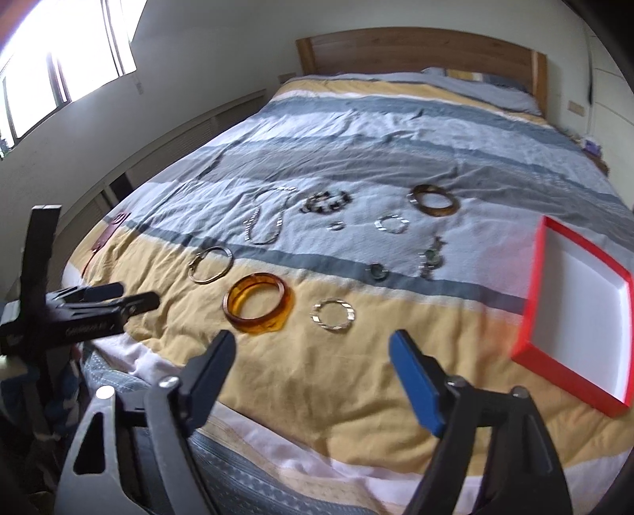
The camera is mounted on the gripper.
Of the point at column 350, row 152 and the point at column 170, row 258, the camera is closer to the point at column 170, row 258.
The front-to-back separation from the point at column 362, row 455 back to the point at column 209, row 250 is 8.1 inches.
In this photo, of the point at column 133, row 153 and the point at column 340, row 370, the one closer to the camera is the point at column 340, row 370.
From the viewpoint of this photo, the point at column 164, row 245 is 15.2 inches away.
